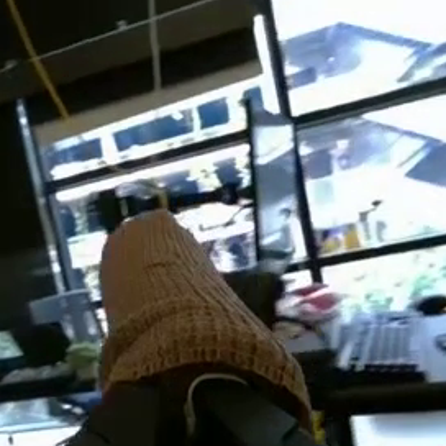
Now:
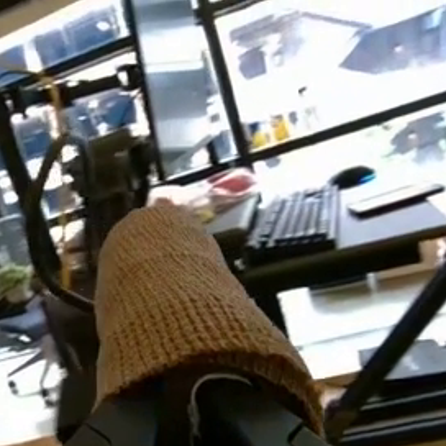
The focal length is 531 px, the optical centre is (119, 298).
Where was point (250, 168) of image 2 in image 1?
[317, 272]
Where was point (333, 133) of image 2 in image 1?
[405, 247]
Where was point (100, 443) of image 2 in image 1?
on the gripper
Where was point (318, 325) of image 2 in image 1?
[379, 438]
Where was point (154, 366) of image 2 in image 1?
on the gripper
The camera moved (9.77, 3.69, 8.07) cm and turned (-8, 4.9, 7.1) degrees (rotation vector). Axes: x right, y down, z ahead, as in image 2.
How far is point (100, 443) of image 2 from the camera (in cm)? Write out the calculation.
In image 1: it moves with the camera, so can't triangulate
Depth ≈ 6.9 cm
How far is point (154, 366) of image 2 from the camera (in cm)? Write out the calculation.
In image 1: it moves with the camera, so can't triangulate
Depth ≈ 9.4 cm
